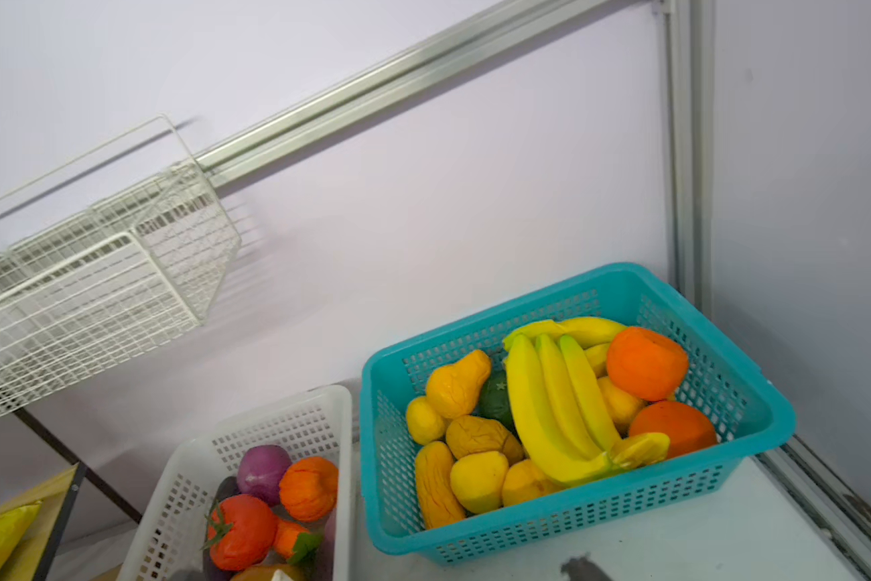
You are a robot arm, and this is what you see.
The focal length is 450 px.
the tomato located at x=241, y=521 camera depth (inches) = 19.2
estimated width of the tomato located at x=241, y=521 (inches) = 2.9
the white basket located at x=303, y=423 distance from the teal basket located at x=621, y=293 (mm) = 420
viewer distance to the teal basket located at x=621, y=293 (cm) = 53.2
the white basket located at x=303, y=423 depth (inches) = 23.3
